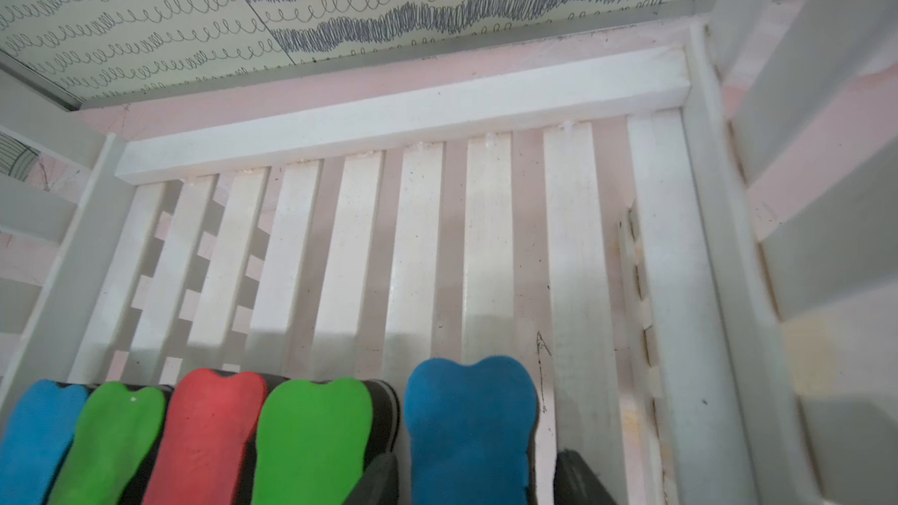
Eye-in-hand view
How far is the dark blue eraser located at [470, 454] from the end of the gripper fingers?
The dark blue eraser located at [470, 454] is 1.0 cm away.
